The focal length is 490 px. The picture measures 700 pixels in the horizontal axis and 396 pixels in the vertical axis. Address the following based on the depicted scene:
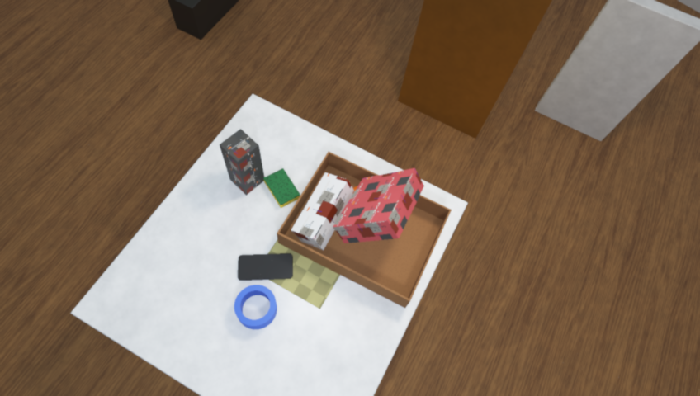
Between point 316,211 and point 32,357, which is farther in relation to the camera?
point 32,357

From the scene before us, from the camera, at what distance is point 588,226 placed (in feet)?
7.98

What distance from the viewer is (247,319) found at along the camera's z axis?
48.69 inches

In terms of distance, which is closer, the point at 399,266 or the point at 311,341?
the point at 311,341

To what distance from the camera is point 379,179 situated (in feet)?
4.41

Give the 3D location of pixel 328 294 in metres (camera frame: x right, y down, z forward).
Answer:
(-0.058, 0.265, 1.329)

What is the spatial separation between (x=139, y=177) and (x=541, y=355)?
6.697ft

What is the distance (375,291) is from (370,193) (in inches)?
10.65

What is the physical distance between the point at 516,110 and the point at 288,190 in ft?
5.81

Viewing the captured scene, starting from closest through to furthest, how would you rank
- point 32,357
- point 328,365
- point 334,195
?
point 328,365, point 334,195, point 32,357

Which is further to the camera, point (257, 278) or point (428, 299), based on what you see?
point (428, 299)

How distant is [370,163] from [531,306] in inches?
47.40

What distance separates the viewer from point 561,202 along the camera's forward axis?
2.48 meters

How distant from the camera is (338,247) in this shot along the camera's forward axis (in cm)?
138.9

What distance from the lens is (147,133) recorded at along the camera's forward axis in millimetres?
2483

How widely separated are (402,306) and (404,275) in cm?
8.9

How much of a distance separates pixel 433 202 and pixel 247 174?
21.05 inches

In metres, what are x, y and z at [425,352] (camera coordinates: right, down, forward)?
(0.327, 0.669, 2.101)

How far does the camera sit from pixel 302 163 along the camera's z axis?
4.939ft

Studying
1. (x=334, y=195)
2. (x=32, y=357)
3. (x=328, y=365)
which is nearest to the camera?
(x=328, y=365)

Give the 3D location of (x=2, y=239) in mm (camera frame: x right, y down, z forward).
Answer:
(-1565, 187, 2184)

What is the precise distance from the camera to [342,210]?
136.4 cm

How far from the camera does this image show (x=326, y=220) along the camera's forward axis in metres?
1.30
